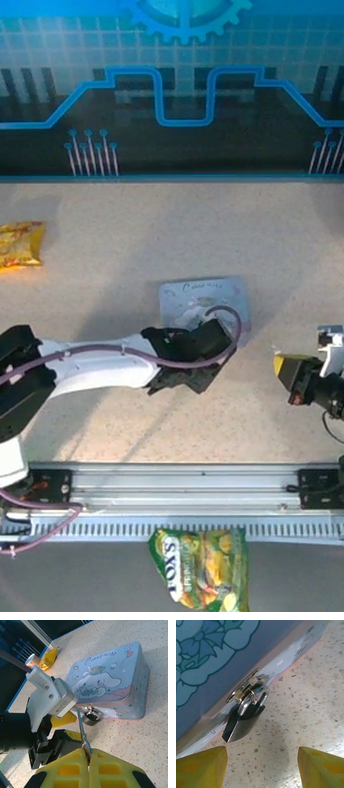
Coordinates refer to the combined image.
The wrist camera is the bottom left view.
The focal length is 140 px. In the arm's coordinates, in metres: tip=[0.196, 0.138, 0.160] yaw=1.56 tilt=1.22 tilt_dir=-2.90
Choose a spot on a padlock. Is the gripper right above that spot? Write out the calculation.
Padlock: at (90, 716)
Where the gripper would land: (151, 785)
Offset right in the image ~ -0.076 m
Offset up in the image ~ 0.128 m
Image right, in the arm's axes = (cos(yaw), sin(yaw)) = (cos(1.56), sin(1.56)) = (0.011, 1.000)
Image up, in the arm's axes = (-sin(yaw), cos(yaw)) = (-1.000, 0.011)
Move = offset right * image right + offset up * image up = -0.076 * (0.011, 1.000) + 0.128 * (-1.000, 0.011) = (-0.129, -0.075) m
Goal = tip + move = (0.196, 0.138) + (-0.129, -0.075) = (0.067, 0.063) m
Length of the move = sqrt((-0.129)**2 + (-0.075)**2) = 0.149 m
Lined up (within 0.02 m)? 0.149 >= 0.02, so no
